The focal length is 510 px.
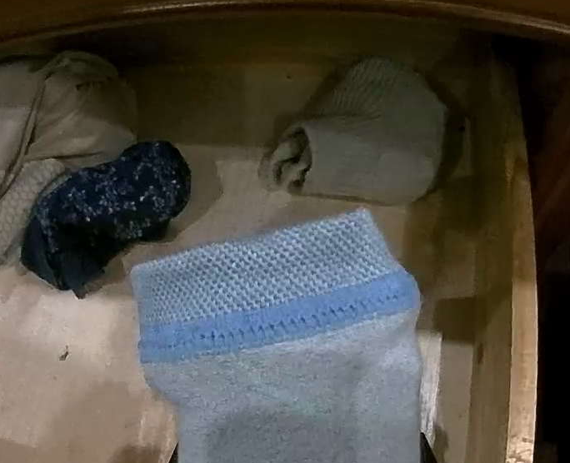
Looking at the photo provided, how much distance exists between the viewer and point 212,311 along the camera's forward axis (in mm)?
84

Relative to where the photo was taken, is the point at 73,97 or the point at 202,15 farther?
the point at 73,97

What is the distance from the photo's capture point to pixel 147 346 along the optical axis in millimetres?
84

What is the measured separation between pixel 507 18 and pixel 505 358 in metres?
0.118

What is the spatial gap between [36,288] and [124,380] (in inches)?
3.28

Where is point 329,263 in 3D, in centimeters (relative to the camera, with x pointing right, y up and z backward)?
(0.7, -0.5, -8.7)

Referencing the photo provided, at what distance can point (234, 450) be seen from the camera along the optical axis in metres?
0.084

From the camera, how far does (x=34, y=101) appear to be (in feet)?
0.845

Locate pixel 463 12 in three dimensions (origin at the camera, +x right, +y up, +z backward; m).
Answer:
(0.054, 0.071, -0.144)

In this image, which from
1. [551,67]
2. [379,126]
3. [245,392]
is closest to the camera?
[245,392]

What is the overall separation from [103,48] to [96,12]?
16.9 cm

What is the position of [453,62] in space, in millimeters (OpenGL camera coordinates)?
(100, 106, -291)

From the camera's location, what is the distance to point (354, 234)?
8.9 cm

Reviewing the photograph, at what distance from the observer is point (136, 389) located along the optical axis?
243mm

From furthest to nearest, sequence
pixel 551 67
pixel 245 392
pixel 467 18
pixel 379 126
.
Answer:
pixel 379 126 → pixel 551 67 → pixel 467 18 → pixel 245 392

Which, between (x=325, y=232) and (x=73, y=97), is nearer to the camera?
(x=325, y=232)

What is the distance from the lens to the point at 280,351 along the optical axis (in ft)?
0.268

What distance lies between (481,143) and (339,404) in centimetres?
21.2

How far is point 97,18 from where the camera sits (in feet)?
0.551

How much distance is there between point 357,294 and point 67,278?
21.7cm

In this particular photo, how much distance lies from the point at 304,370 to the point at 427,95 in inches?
8.81

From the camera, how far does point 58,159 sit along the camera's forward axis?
264mm

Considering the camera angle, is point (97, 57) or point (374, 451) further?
point (97, 57)
